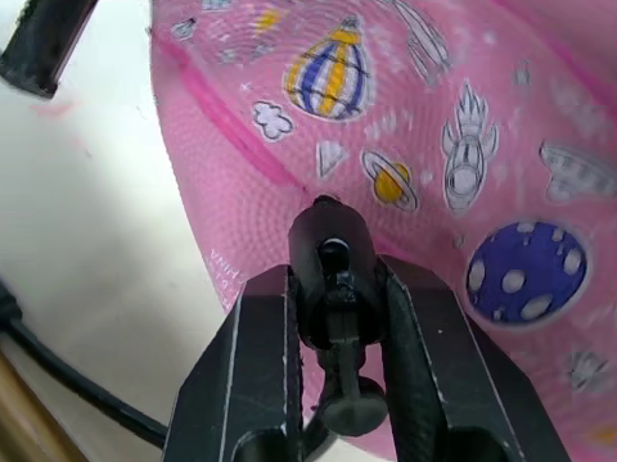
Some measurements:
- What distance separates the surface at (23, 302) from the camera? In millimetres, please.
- Close to 227 millimetres.
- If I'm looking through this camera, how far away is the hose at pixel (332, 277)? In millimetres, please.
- The camera is 91 millimetres from the hose at pixel (332, 277).
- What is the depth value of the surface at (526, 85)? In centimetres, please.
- Close to 9.8 centimetres.
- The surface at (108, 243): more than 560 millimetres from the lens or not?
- no
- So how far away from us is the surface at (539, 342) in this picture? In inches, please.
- About 3.9 inches from the camera.
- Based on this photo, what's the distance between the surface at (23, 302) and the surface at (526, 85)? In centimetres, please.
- They're about 22.5 centimetres apart.
